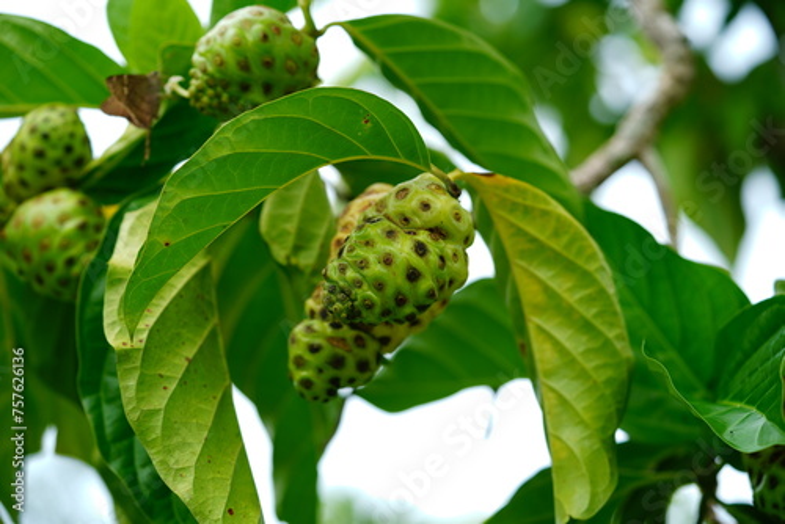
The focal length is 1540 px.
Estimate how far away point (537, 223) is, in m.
0.608
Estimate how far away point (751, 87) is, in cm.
124.0
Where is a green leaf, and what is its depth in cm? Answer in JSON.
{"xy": [262, 173], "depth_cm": 54.4}
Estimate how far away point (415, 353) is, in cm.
76.9
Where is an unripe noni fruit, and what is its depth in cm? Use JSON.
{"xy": [250, 61], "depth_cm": 59.2}
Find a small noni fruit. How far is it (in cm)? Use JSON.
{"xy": [401, 256], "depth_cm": 54.9}
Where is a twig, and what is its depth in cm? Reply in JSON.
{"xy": [661, 190], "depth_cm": 88.4}
